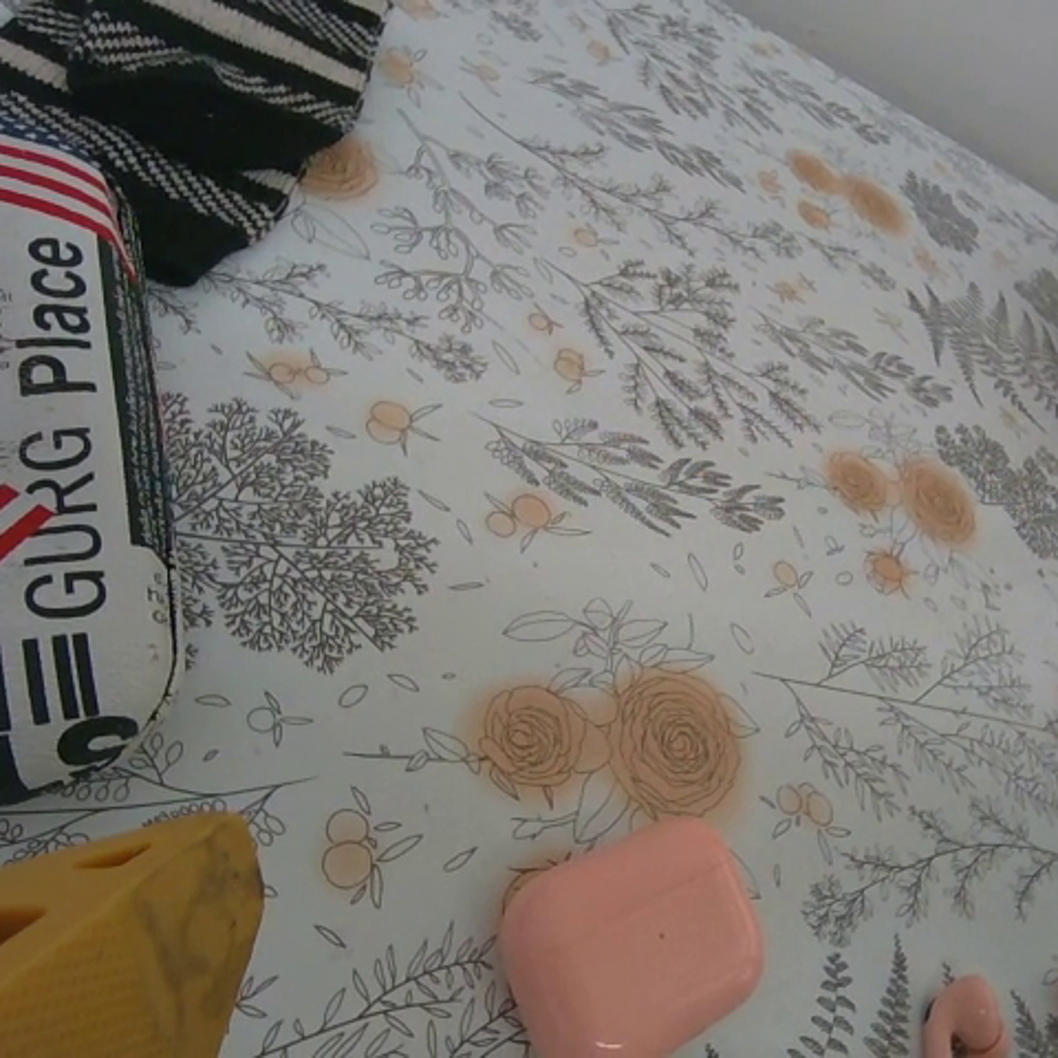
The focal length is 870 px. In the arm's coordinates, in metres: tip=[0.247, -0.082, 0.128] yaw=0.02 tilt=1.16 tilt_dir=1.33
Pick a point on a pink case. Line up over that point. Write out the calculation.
Pink case: at (633, 942)
Where the gripper would land: (398, 1004)
Gap right in the picture ≈ 0.043 m
Gap up in the picture ≈ 0.012 m
Picture right, in the arm's axes = (cos(yaw), sin(yaw)) = (cos(0.02), sin(0.02)) = (1.000, 0.020)
Picture up, in the arm's axes = (-sin(yaw), cos(yaw)) = (-0.020, 1.000)
Move = gap right × picture right + gap up × picture up = 0.043 × (1.000, 0.020) + 0.012 × (-0.020, 1.000) = (0.043, 0.013) m
New position = tip + move = (0.247, -0.082) + (0.043, 0.013) = (0.290, -0.069) m
Distance to move = √(0.043² + 0.013²) = 0.045 m
Already lined up (within 0.02 m)? 0.045 ≥ 0.02, so no
